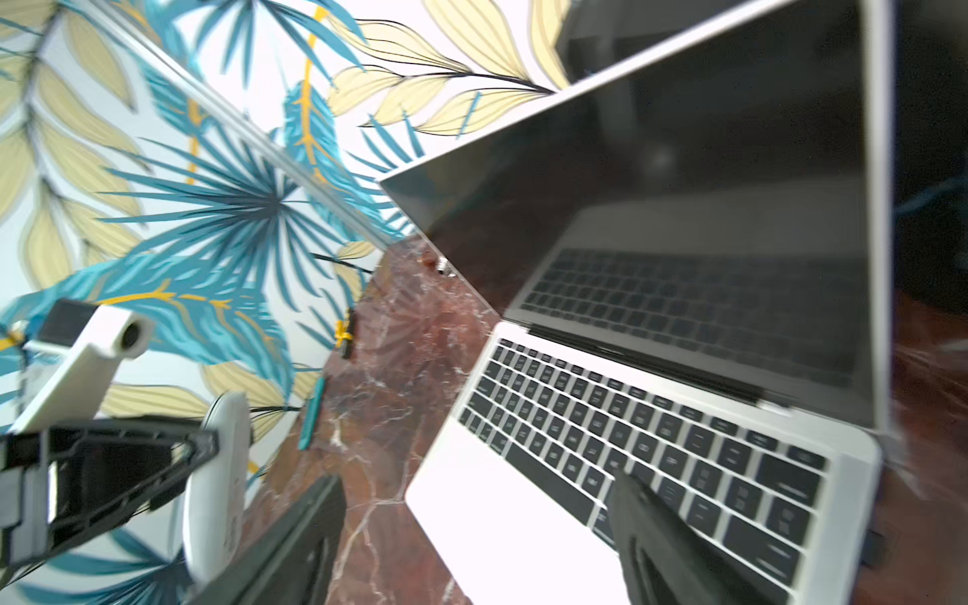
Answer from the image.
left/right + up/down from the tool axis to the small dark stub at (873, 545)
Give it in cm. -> 18 centimetres to the right / 8 centimetres down
